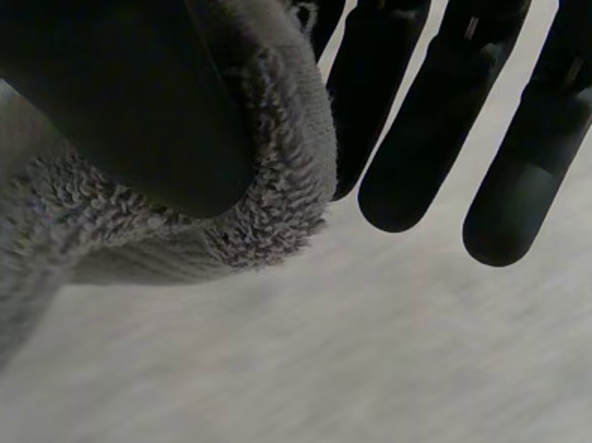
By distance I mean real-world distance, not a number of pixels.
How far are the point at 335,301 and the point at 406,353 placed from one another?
0.082 meters

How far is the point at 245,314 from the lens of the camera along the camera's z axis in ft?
1.791

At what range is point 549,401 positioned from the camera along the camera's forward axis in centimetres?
53.8

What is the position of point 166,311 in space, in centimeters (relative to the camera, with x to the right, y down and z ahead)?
(-11.8, 8.3, 54.2)

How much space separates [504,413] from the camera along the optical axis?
53.3 centimetres

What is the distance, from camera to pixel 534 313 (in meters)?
0.562

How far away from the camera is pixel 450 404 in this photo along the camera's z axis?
533 millimetres

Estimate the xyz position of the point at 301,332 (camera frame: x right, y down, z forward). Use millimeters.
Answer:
(5, 103, 544)

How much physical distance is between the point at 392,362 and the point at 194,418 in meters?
0.185

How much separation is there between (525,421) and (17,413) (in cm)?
45.4

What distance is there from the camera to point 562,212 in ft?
1.947

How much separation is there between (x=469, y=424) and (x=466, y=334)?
0.083 metres

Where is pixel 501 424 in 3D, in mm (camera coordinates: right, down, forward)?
(189, 187, 530)

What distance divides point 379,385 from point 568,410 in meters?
0.182

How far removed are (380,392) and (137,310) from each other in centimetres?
23.4

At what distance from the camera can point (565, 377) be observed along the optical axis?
0.546m

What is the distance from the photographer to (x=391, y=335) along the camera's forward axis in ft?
1.797

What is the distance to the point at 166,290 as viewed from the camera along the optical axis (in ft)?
1.837
